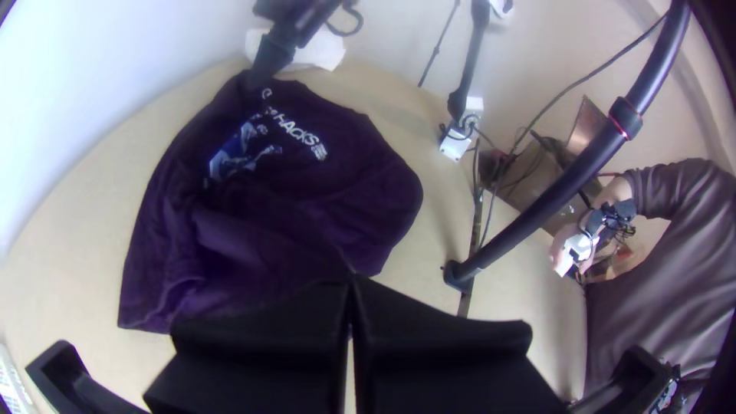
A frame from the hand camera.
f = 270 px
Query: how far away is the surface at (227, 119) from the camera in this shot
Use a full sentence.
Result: The distance from the camera to the surface at (227, 119) is 42.6 centimetres.
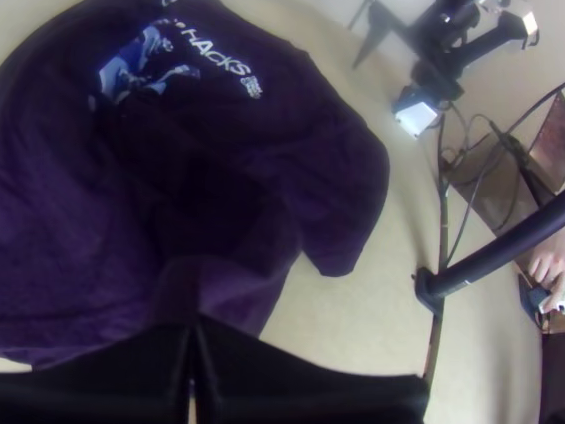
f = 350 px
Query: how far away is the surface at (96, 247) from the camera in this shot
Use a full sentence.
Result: The distance from the camera to the surface at (96, 247) is 20.8 centimetres.
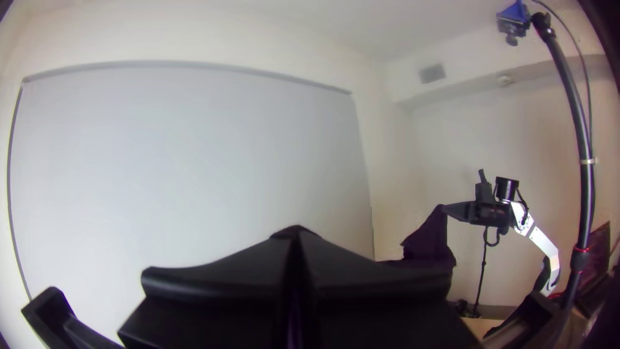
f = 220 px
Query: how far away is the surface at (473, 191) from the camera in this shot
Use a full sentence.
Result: The distance from the camera to the surface at (473, 191) is 144.5 centimetres.
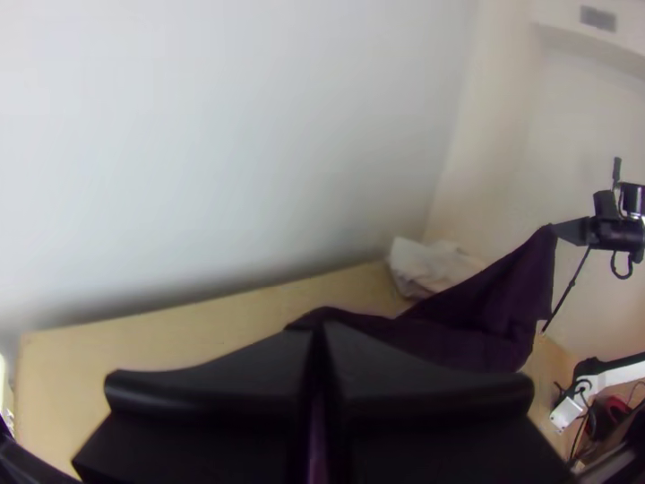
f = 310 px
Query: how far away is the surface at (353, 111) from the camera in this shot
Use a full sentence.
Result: The distance from the camera to the surface at (353, 111) is 85.1 centimetres.
